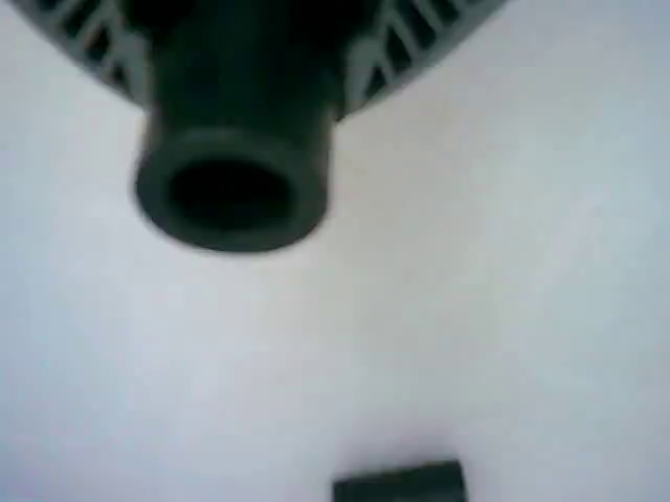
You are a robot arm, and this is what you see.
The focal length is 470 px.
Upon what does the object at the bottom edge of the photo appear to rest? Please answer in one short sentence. It appears to rest on a pale, plain surface.
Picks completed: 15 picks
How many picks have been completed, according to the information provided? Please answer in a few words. 15 picks
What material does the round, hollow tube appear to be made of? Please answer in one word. Plastic
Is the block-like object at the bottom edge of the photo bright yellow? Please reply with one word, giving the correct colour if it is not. Black
How far is the spot near <400, 484> to the surface at <492, 438>? 4.8 cm
camera to the surface at <53, 332> longer than camera to the spot near <400, 484>? yep
In this picture, how far from the camera is the surface at <218, 140>? 5.5 cm
